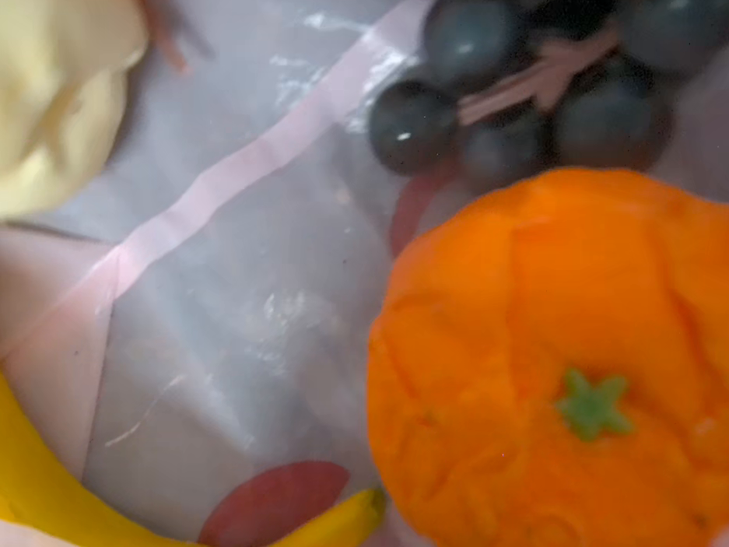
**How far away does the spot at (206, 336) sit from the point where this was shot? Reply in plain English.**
Measured from the camera, the spot at (206, 336) is 13.1 cm away.

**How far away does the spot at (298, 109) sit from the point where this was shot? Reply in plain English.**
Measured from the camera, the spot at (298, 109) is 12.5 cm away.

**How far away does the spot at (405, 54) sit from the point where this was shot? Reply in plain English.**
Measured from the camera, the spot at (405, 54) is 12.0 cm away.

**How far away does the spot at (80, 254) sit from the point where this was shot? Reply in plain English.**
Measured from the camera, the spot at (80, 254) is 13.8 cm away.

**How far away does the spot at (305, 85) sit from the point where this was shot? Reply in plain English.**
Measured from the camera, the spot at (305, 85) is 12.5 cm away.

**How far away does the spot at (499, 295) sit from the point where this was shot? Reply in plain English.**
Measured from the camera, the spot at (499, 295) is 7.5 cm away.

